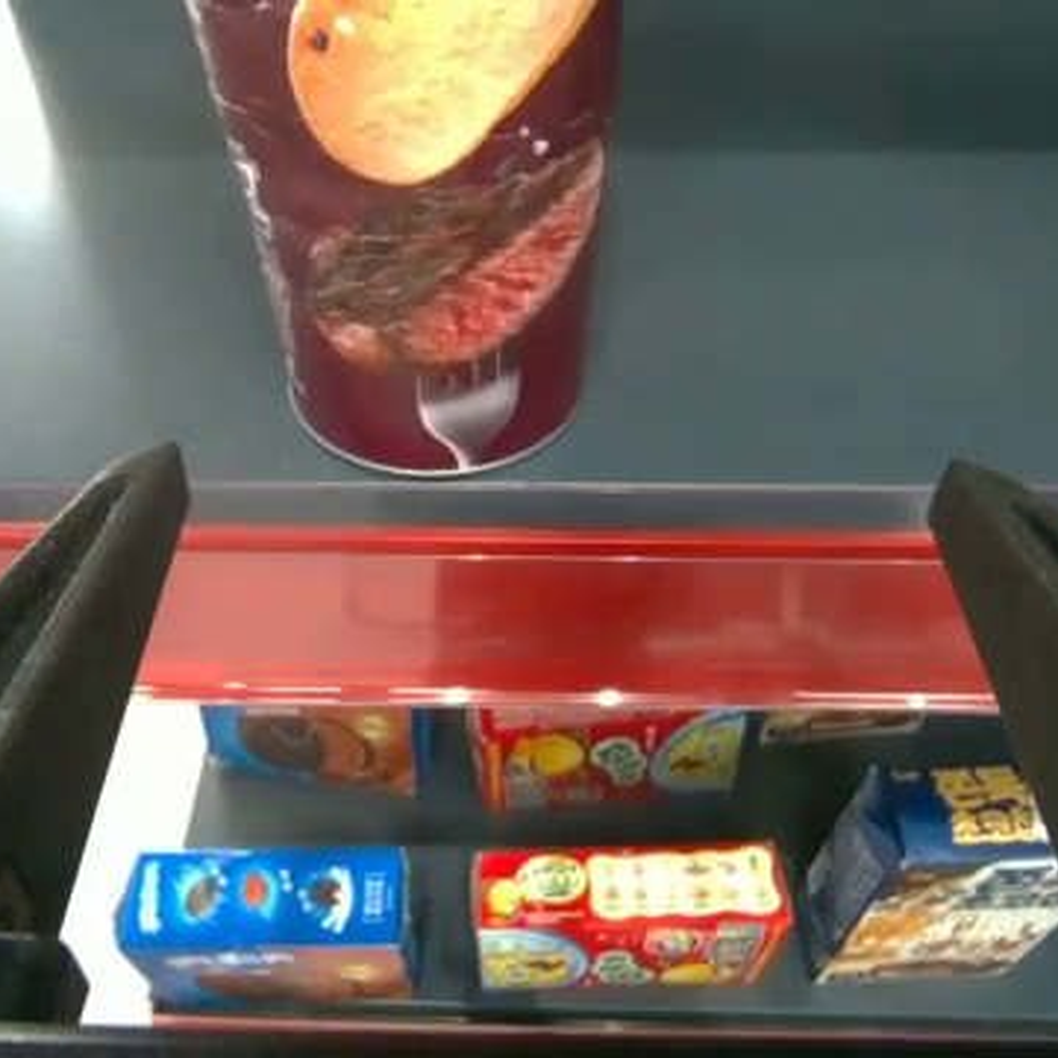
Longest side of the cookie box at (595, 915) — how long?
1. 1.4 cm
2. 6.2 cm
3. 13.4 cm
4. 2.9 cm
Answer:
3. 13.4 cm
So which is further, the cookie box at (595, 915) or the maroon can?
1. the maroon can
2. the cookie box
Answer:
2. the cookie box
Tell me the distance from the camera to the chocolate-coloured carton at (251, 924).
1. 85.1 cm
2. 40.2 cm
3. 9.0 cm
4. 19.0 cm
Answer:
2. 40.2 cm
How much distance lies between the chocolate-coloured carton at (251, 924) and the maroon can at (412, 107), point to point?
1. 10.0 cm
2. 5.2 cm
3. 36.2 cm
4. 19.0 cm
Answer:
3. 36.2 cm
The chocolate-coloured carton at (251, 924): how long?
1. 28.7 cm
2. 18.8 cm
3. 12.3 cm
4. 8.1 cm
Answer:
3. 12.3 cm
